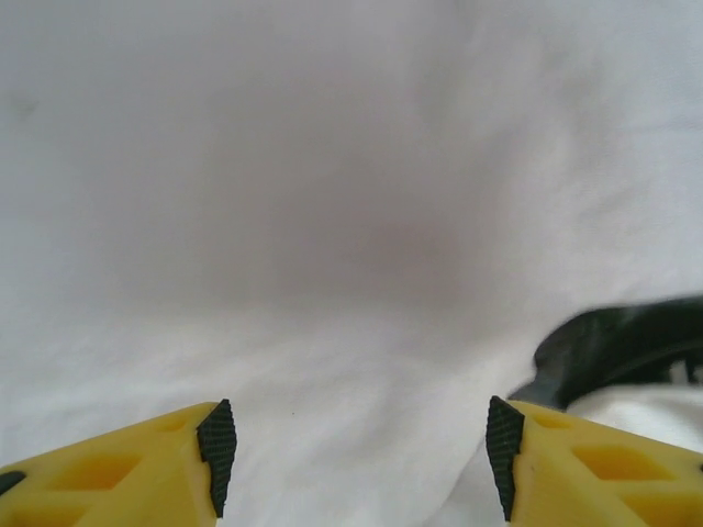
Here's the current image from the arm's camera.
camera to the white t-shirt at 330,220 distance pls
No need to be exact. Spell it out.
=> five inches
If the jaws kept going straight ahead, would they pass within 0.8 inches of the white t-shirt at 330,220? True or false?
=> false
